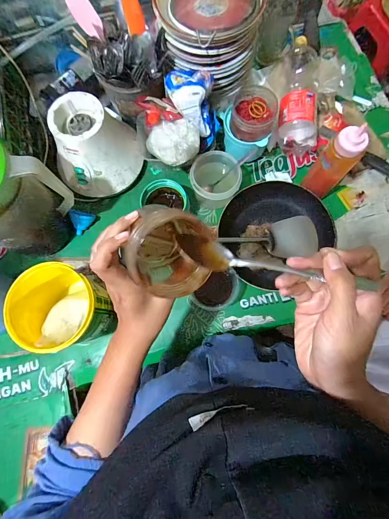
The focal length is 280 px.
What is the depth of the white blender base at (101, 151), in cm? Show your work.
Endpoints: (91, 94), (91, 198)
Real size ≈ 21.6 cm
Apparent size = 198 − 94 = 104 px
Depth = focal length × real size / apparent size = 280 × 21.6 / 104 = 58.2 cm
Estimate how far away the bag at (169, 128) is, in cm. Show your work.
Endpoints: (167, 99), (167, 166)
Real size ≈ 12.7 cm
Apparent size = 166 − 99 = 67 px
Depth = focal length × real size / apparent size = 280 × 12.7 / 67 = 53.1 cm
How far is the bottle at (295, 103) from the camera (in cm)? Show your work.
Endpoints: (298, 37), (297, 155)
Real size ≈ 27.8 cm
Apparent size = √((298 − 297)² + (155 − 37)²) = 118 px
Depth = focal length × real size / apparent size = 280 × 27.8 / 118 = 66.0 cm
